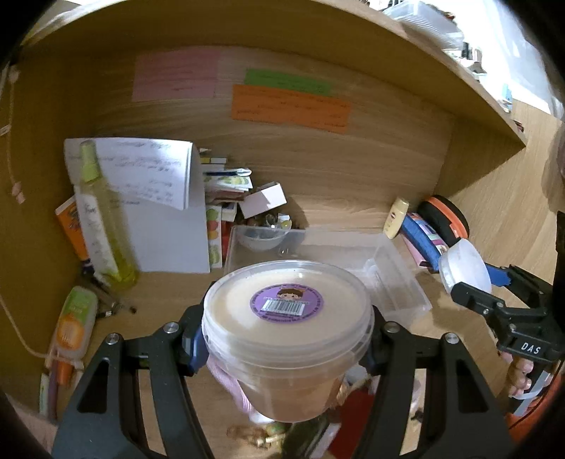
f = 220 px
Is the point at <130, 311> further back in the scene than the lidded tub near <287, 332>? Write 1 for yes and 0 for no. 1
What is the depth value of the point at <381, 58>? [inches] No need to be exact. Close to 8 inches.
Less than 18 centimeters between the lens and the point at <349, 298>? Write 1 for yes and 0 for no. 1
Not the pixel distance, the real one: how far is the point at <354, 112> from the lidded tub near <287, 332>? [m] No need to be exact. They're about 0.39 meters apart.
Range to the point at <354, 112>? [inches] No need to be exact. 14 inches.
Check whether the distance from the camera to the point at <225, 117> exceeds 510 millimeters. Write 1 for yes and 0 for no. 0
